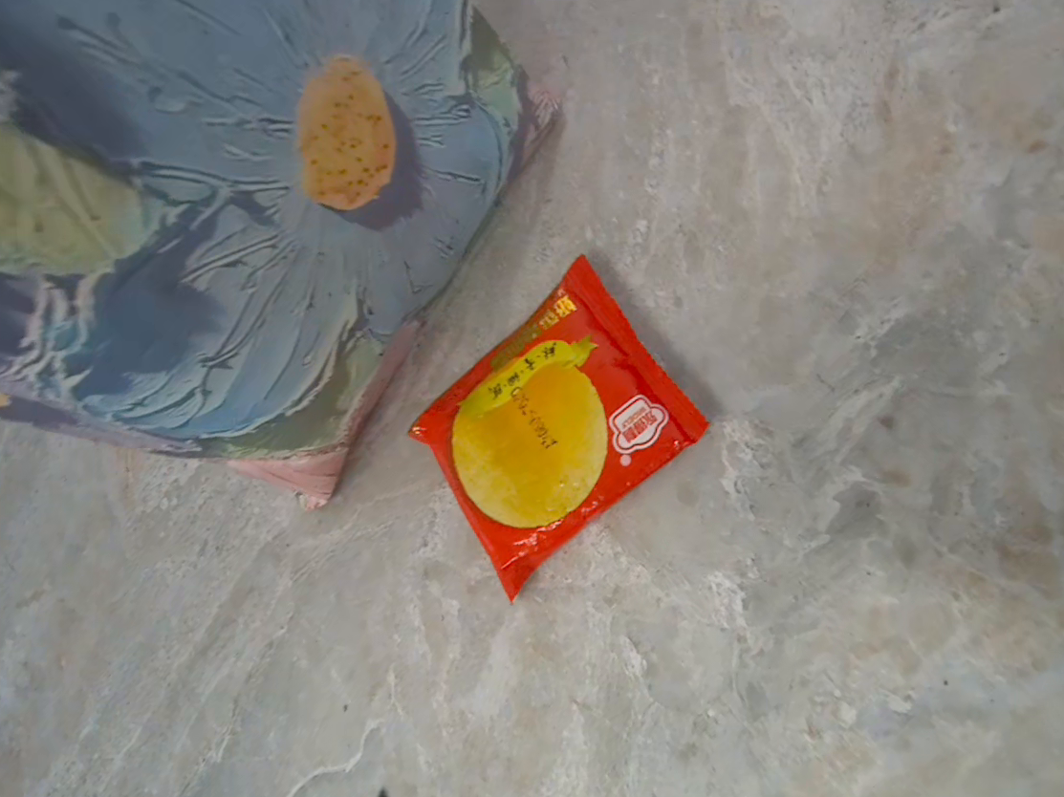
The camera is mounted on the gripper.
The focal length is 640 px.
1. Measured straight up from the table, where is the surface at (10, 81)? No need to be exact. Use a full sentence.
Relative to the table, the height of the surface at (10, 81) is 0.17 m.
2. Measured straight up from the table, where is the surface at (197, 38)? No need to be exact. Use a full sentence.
Measured up from the table, the surface at (197, 38) is at 0.15 m.
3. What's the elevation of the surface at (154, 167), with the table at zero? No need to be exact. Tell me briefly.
The surface at (154, 167) is 0.14 m above the table.
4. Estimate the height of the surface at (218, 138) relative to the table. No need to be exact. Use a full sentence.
Relative to the table, the height of the surface at (218, 138) is 0.13 m.
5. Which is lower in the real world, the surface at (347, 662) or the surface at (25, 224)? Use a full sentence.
Of the surface at (347, 662) and the surface at (25, 224), the surface at (347, 662) is lower.
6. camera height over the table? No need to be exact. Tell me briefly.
The lens's height over the table is 0.22 m.
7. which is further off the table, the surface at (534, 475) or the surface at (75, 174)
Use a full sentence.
Of the surface at (534, 475) and the surface at (75, 174), the surface at (75, 174) is higher.
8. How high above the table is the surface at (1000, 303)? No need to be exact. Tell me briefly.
The surface at (1000, 303) is 0.00 m above the table.
